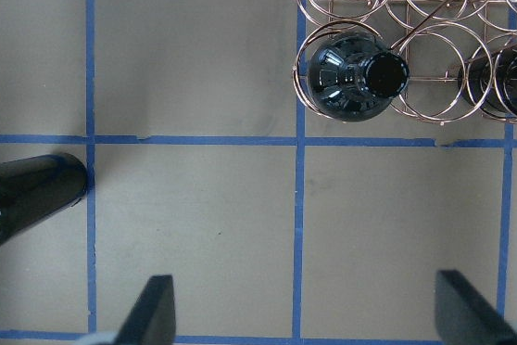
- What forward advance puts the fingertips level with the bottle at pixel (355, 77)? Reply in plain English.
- Depth-wise, along the approach, the bottle at pixel (355, 77) lies in front of the fingers by 0.108 metres.
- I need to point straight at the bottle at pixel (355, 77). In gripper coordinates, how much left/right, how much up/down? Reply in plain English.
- To line the gripper up with the bottle at pixel (355, 77) in its own frame, it should move 0.040 metres to the right and 0.078 metres up.
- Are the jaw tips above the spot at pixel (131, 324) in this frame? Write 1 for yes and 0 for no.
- 1.
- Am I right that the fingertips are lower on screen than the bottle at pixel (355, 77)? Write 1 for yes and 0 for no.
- 1.
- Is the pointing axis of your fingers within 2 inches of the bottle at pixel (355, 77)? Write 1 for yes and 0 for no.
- 0
